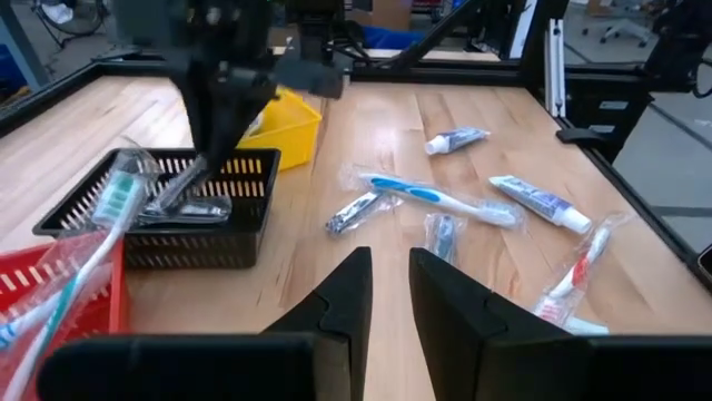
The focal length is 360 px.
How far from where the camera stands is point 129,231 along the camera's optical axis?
0.248 m

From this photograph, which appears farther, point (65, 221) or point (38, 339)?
point (65, 221)

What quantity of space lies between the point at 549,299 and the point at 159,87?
59.9 centimetres

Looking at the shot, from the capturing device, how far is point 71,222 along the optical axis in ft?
0.864

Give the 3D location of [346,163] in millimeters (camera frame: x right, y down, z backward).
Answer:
(-14, -46, -411)

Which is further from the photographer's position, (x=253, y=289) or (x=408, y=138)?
(x=408, y=138)

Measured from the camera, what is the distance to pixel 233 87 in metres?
0.252

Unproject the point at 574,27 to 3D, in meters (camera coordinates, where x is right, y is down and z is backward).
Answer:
(2.393, -1.956, -3.954)

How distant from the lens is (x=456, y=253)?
306 millimetres

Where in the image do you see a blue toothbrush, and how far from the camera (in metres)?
(428,194), 0.353 metres

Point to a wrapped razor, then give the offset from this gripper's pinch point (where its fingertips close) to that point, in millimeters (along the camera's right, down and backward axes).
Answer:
(356, 209), offset (-12, -13, -227)

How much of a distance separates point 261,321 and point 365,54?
1.706ft

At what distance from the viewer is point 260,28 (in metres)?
0.250

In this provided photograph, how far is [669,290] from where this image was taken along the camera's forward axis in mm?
283

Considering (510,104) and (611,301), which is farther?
(510,104)

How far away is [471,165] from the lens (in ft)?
1.361

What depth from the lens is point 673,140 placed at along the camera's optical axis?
7.071 feet

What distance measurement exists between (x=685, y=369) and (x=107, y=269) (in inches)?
10.33

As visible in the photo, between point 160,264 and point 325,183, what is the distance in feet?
0.558
